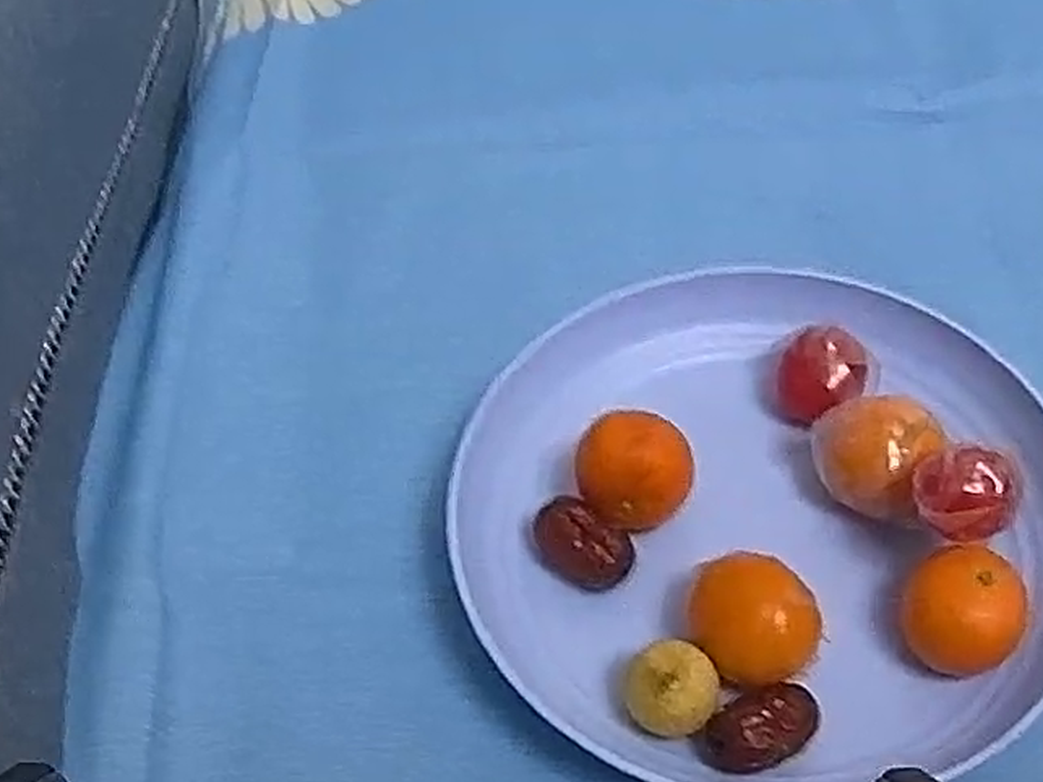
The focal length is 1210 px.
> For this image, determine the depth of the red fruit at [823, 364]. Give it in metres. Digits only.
0.380
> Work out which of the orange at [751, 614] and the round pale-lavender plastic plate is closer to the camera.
orange
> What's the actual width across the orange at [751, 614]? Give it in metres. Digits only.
0.040
